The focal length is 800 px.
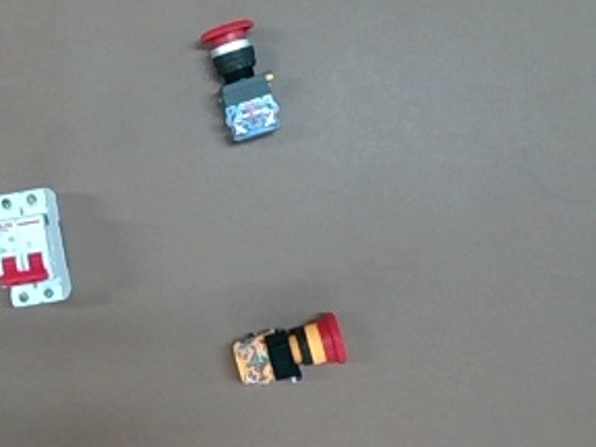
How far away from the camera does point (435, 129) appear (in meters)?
0.60

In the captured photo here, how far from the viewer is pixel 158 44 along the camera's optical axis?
57.4 cm

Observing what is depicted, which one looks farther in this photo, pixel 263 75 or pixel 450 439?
pixel 450 439

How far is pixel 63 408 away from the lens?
22.58 inches

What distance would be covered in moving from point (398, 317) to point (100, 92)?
27.1 cm

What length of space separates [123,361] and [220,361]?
0.237 feet

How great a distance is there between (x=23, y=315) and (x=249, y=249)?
173 millimetres

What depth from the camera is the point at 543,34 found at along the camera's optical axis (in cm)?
60.6

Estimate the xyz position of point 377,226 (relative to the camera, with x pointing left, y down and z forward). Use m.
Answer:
(-0.056, 0.004, 0.597)

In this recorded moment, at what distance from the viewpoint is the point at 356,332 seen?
0.60 metres

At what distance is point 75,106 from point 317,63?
17.5cm

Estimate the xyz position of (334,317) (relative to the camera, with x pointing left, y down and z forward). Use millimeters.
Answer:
(-25, 67, 572)

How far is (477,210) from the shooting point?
1.985ft

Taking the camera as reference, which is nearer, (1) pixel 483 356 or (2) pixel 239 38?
(2) pixel 239 38

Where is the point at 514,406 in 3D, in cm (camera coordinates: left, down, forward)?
(-16.0, 13.8, 61.4)

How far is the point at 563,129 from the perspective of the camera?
0.61 m

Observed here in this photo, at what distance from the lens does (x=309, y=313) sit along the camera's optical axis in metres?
0.59

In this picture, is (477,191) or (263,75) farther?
(477,191)

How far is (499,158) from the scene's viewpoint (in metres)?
0.60

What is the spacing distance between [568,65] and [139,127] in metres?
0.31

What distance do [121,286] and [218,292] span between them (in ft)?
0.23
